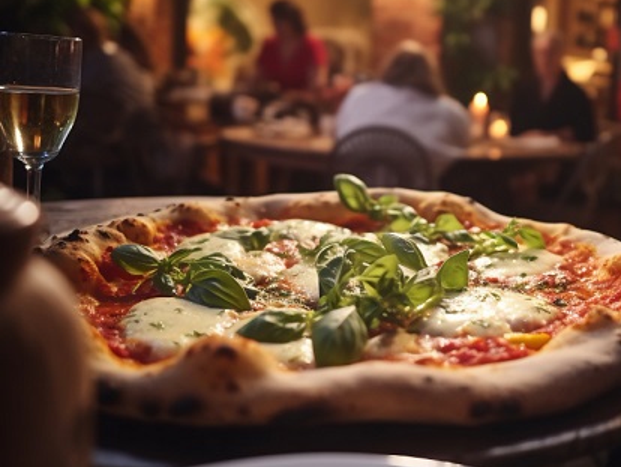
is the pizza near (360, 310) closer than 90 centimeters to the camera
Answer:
yes
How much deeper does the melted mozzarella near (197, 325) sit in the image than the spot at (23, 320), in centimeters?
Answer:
29.6 centimeters
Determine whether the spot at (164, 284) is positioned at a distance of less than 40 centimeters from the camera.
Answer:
no
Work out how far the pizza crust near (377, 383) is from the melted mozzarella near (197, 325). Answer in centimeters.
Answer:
14.7 centimeters
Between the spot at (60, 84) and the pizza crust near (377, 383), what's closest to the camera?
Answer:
the pizza crust near (377, 383)
